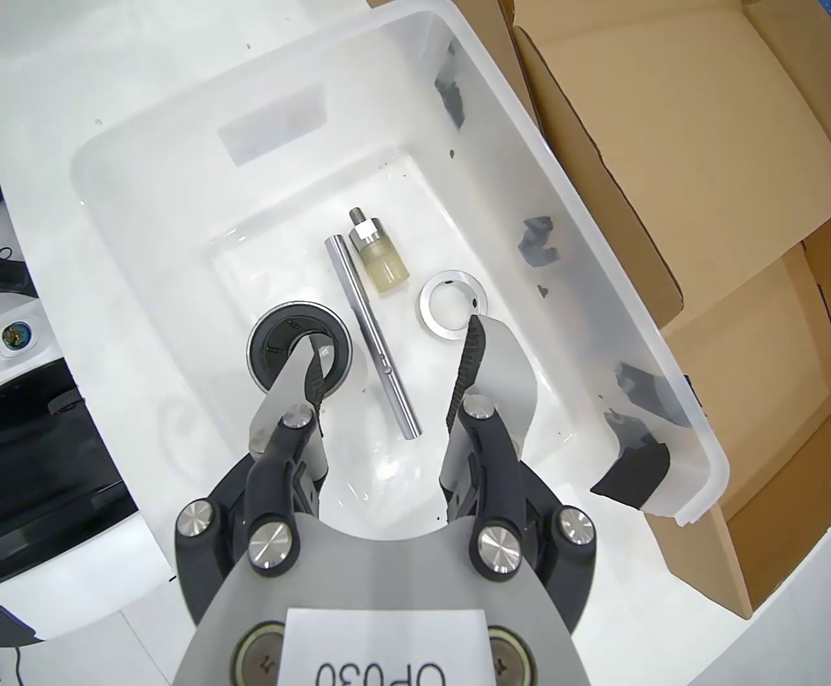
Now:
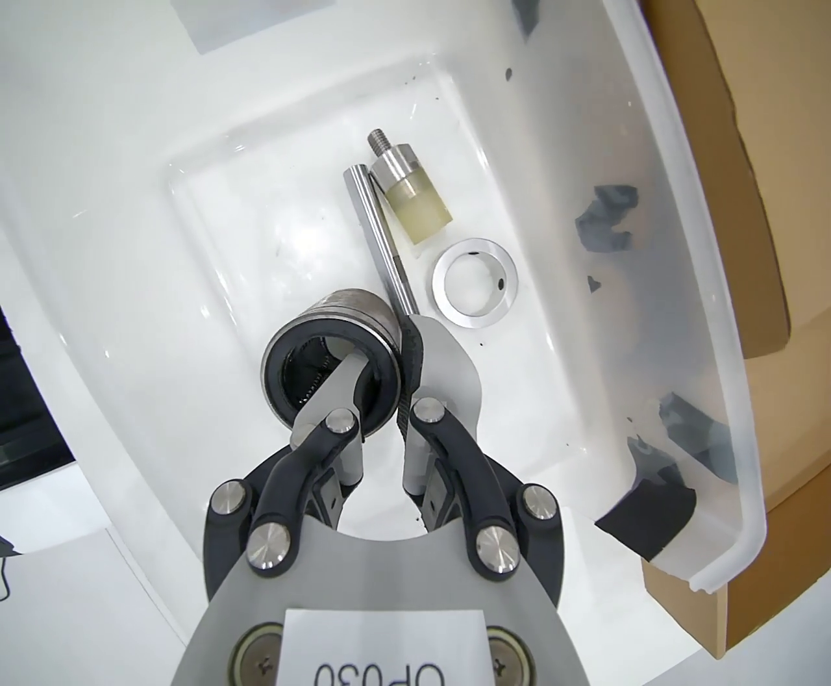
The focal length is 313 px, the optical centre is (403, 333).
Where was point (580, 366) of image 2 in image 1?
[550, 359]
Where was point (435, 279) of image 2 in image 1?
[422, 306]
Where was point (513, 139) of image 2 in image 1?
[464, 196]
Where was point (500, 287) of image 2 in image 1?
[474, 305]
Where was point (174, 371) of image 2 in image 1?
[216, 411]
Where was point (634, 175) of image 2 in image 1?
[545, 208]
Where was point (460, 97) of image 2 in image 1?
[421, 172]
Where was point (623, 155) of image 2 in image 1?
[536, 196]
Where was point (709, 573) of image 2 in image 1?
[690, 507]
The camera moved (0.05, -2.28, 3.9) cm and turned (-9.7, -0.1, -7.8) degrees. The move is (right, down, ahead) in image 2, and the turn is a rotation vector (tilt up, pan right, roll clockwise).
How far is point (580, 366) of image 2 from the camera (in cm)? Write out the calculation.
Same point in image 1: (550, 359)
Lens distortion: small
Without the rotation = (550, 359) rotated by (9.7, 0.1, 7.8) degrees = (549, 326)
Parallax in y = 326 - 366 = -40 px
Pixels from centre = 326 - 333 = -7 px
Depth = (focal length · move down - pixels from centre · move ahead) / parallax = (313 · (-2.28) - (-7) · 3.9) / (-40) = (-713.64 - (-27.3)) / (-40) = -686.34 / (-40) = 17.2 cm
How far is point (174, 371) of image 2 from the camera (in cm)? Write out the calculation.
Same point in image 1: (216, 411)
Lens distortion: small
Without the rotation = (216, 411) rotated by (9.7, 0.1, 7.8) degrees = (215, 331)
Parallax in x = 215 - 174 = 41 px
Pixels from centre = 215 - 403 = -188 px
Depth = (focal length · move right - pixels from centre · move ahead) / parallax = (313 · 0.05 - (-188) · 3.9) / 41 = (15.65 - (-733.2)) / 41 = 748.85 / 41 = 18.3 cm
